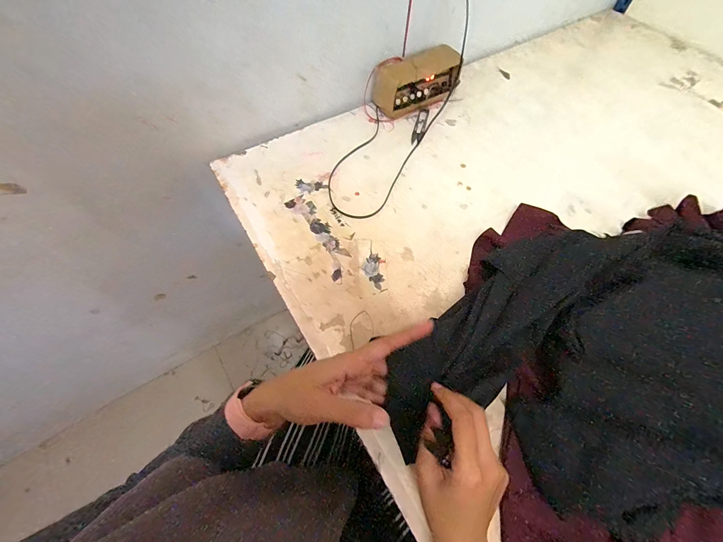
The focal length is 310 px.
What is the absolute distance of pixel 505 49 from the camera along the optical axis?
80.0cm

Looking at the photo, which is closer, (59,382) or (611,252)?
(611,252)

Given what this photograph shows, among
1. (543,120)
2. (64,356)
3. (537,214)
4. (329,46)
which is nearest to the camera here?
(537,214)

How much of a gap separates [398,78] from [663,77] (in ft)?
2.19

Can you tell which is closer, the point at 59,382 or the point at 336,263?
the point at 336,263

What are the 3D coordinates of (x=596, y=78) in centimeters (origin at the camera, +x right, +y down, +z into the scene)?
(55.5, -45.4, 73.1)

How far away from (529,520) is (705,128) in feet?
2.71

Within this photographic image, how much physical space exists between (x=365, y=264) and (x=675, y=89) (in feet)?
2.78

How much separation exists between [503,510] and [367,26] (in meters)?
0.78

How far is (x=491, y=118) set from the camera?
0.66 m

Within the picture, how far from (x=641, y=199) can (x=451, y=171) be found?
0.34 meters

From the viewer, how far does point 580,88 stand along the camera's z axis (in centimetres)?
70.6

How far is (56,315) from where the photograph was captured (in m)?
0.75

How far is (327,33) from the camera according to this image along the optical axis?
1.815 feet

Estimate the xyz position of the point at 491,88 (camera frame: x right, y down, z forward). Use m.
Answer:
(0.297, -0.417, 0.709)

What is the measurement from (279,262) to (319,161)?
0.743 feet

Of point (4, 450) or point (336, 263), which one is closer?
point (336, 263)

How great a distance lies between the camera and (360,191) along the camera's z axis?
57.3cm

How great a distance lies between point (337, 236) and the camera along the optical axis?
1.735ft

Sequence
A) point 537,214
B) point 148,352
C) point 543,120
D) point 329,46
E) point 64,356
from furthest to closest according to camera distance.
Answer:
point 148,352 → point 64,356 → point 543,120 → point 329,46 → point 537,214

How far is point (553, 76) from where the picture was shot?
2.400 ft

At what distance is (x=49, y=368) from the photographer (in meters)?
0.87

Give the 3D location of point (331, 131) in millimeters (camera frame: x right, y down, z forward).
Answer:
(-63, -289, 645)
